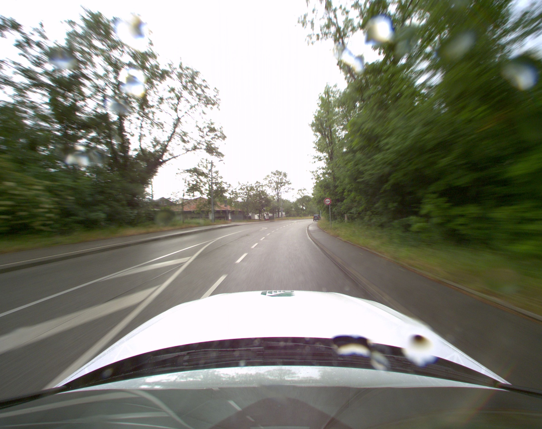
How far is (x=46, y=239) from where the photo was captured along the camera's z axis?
9.35 m

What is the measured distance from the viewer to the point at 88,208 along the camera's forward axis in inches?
495

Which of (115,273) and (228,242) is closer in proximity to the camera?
(115,273)

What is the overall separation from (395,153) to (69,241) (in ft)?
48.0

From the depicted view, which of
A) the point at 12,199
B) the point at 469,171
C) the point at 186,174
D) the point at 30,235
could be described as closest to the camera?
the point at 469,171

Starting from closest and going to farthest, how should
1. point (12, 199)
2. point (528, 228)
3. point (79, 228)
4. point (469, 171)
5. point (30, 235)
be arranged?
point (528, 228)
point (469, 171)
point (12, 199)
point (30, 235)
point (79, 228)

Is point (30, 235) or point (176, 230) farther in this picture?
point (176, 230)

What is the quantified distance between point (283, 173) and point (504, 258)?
6639 centimetres

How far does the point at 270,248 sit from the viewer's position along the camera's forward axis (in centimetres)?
914

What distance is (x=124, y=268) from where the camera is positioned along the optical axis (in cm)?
584

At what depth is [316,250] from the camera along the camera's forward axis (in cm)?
882

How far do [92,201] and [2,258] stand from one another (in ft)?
25.0

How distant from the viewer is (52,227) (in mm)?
10106

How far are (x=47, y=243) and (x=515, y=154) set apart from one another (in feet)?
53.3

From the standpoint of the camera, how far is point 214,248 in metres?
9.22

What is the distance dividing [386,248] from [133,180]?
790 inches

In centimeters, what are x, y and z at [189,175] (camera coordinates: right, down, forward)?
(-1077, -471, 2554)

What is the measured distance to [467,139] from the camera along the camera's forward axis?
4.67 metres

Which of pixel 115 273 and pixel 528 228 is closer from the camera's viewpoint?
pixel 528 228

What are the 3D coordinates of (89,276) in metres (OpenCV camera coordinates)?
(-4.62, 1.54, 5.06)

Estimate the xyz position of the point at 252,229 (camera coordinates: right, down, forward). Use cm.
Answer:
(-217, 160, 2003)

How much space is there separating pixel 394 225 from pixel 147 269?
8.96 meters

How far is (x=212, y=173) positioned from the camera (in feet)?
92.5
